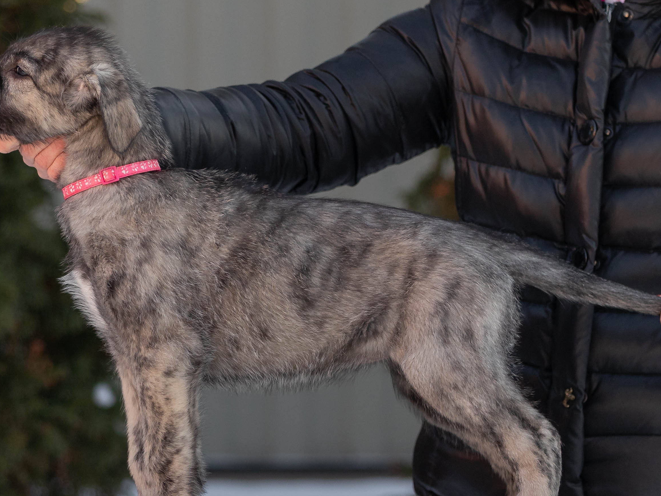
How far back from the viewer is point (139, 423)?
14.2 ft

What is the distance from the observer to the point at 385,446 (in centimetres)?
1542

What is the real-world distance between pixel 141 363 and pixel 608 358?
52.2 inches

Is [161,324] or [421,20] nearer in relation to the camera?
[161,324]

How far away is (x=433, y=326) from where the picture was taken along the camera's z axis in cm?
423

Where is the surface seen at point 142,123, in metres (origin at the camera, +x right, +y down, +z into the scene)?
(-0.49, -0.32, 4.62)

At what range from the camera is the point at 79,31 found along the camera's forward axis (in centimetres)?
502

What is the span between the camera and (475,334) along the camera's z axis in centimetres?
422

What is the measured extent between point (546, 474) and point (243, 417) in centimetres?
1104

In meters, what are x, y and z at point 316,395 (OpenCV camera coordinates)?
(-0.12, 1.26, 15.23)

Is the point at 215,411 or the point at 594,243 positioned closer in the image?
the point at 594,243

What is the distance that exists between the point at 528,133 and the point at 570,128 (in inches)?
5.9

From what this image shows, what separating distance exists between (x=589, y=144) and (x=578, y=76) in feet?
0.66

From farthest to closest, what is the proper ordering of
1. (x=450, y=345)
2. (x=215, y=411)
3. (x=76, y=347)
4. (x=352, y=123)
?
(x=215, y=411) → (x=76, y=347) → (x=352, y=123) → (x=450, y=345)

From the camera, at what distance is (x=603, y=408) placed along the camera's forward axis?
4855 millimetres

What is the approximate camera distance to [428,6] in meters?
5.52

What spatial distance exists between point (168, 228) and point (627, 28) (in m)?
1.32

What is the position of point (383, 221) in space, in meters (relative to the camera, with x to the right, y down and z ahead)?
(0.14, -0.07, 4.59)

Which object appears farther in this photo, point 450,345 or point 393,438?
point 393,438

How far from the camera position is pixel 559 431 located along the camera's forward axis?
4832 millimetres

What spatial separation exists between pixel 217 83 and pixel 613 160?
10752 millimetres

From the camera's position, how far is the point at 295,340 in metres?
4.51

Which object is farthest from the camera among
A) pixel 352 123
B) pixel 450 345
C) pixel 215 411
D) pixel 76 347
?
pixel 215 411
